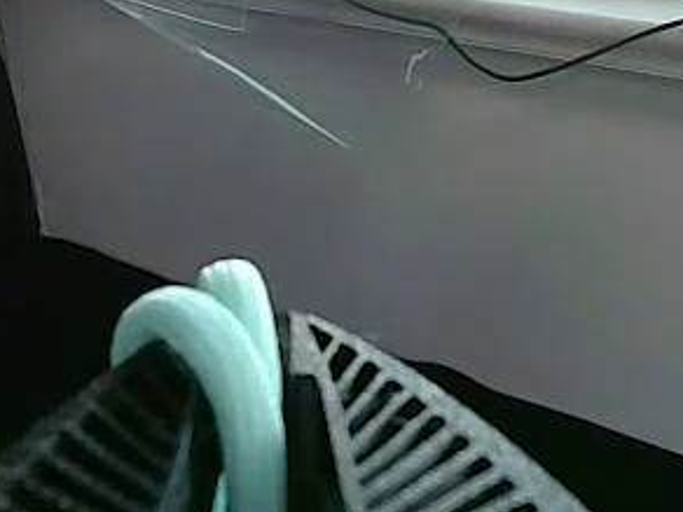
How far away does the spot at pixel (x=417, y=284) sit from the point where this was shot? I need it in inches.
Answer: 27 inches
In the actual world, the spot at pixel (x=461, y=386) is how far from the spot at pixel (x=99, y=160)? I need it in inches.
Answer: 14 inches
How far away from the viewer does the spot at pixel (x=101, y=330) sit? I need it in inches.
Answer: 33 inches
